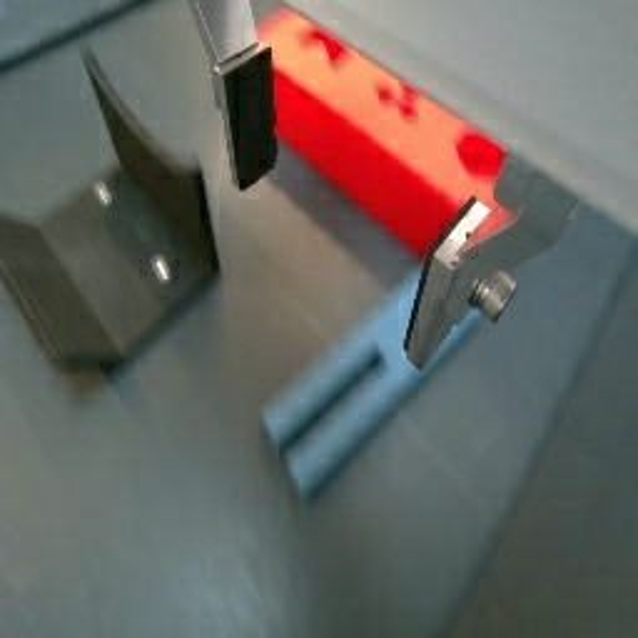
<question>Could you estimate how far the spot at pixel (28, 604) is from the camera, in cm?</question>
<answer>18.7 centimetres.</answer>
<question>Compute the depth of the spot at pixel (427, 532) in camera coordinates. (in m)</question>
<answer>0.208 metres.</answer>
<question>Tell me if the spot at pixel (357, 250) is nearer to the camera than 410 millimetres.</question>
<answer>Yep.</answer>
